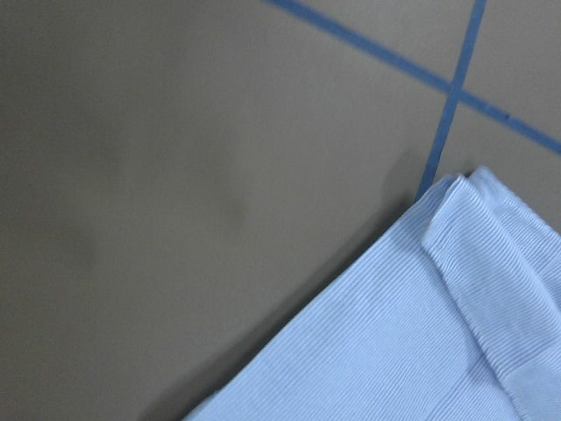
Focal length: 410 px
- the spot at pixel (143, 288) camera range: 22.8 centimeters
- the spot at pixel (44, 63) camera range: 20.7 centimeters
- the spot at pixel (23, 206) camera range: 20.7 centimeters
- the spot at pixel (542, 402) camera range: 29.9 centimeters
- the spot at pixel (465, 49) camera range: 29.1 centimeters
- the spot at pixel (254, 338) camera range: 25.1 centimeters
